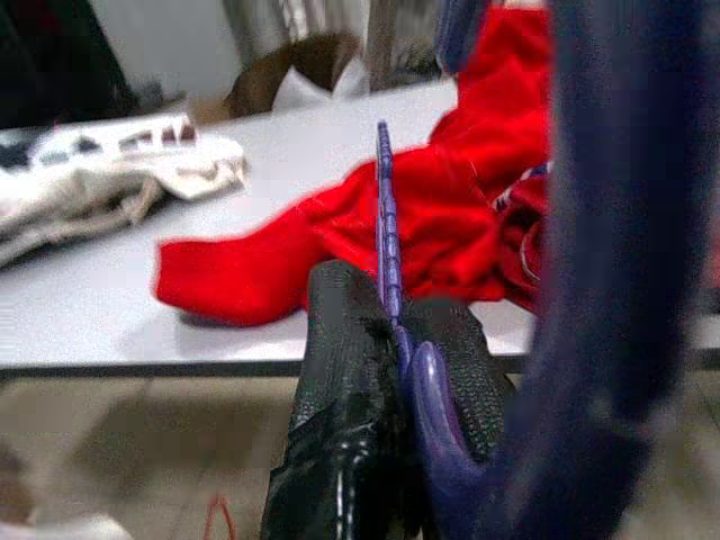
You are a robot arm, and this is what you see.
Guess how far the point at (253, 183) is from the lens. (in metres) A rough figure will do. It's roughly 0.55 metres from the lens.
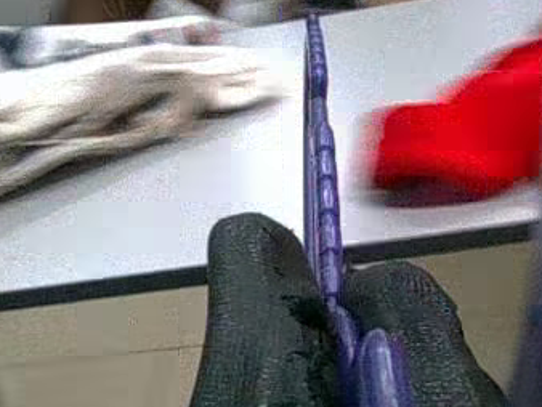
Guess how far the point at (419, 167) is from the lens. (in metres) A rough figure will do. It's roughly 0.40 metres from the lens.
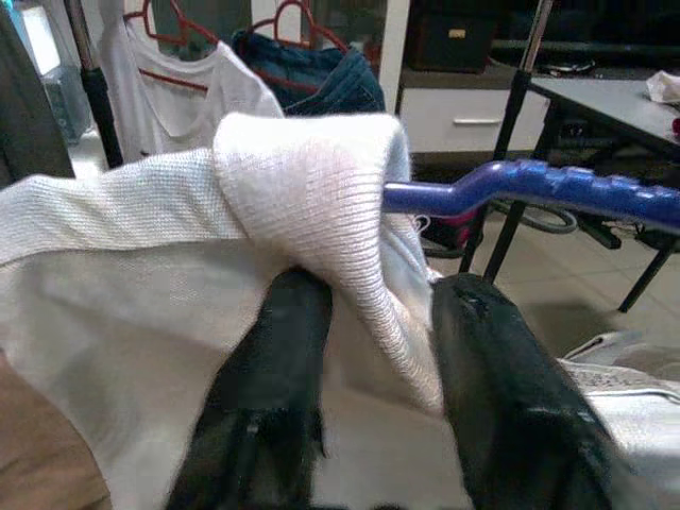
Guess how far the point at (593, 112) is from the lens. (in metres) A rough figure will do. It's roughly 0.76 metres from the lens.
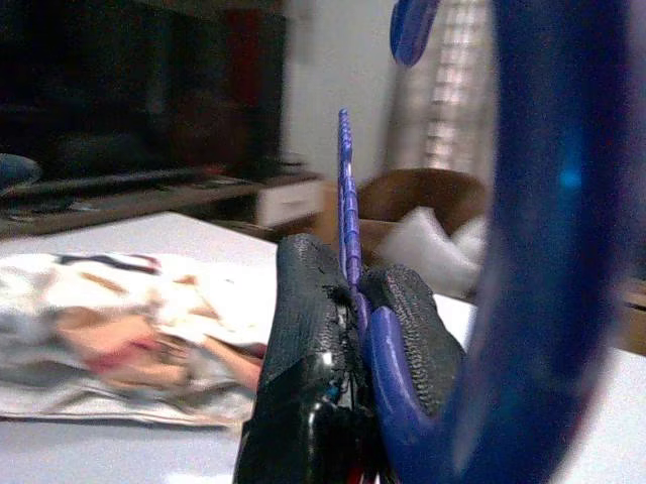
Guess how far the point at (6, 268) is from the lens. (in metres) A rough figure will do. It's roughly 0.38 metres from the lens.
